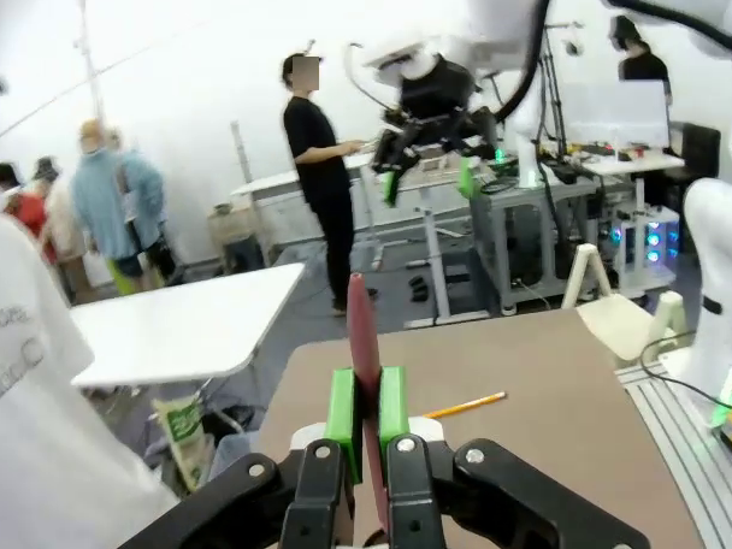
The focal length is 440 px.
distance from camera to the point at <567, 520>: 0.078 m
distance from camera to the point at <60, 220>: 2.780 m
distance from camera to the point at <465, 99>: 0.474 m
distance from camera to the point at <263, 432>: 0.695 m
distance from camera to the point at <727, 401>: 0.585 m
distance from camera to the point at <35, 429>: 0.389 m
